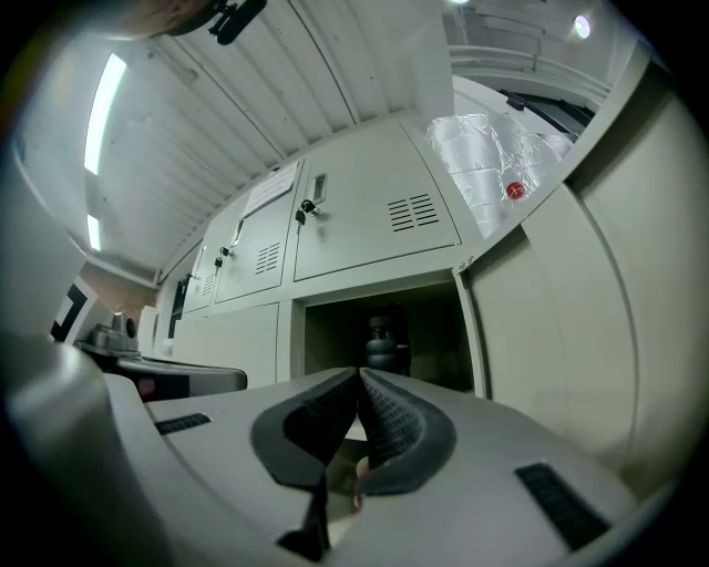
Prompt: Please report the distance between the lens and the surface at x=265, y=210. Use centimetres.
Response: 41.4 centimetres

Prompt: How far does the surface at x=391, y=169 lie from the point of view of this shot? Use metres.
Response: 0.287 metres

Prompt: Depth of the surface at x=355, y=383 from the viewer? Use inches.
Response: 4.0 inches

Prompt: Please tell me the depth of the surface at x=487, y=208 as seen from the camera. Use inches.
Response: 10.7 inches

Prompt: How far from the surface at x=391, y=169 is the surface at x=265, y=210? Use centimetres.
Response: 34.9 centimetres

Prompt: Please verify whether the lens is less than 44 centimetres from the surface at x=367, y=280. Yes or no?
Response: yes

